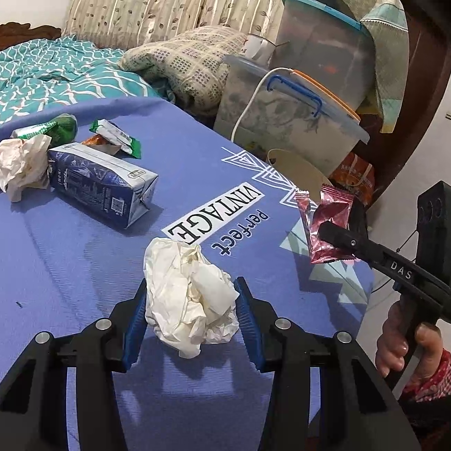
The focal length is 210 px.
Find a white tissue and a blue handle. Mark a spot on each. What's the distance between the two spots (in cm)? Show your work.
White tissue: at (190, 307), depth: about 9.5 cm
Blue handle: at (296, 86), depth: about 38.2 cm
Difference across the image: about 46.3 cm
Depth difference = 38.2 - 9.5 = 28.7 cm
Total distance = sqrt(difference across the image^2 + depth difference^2) = sqrt(46.3^2 + 28.7^2) = 54.5 cm
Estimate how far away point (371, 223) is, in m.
0.930
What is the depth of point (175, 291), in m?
0.098
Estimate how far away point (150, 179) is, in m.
0.187
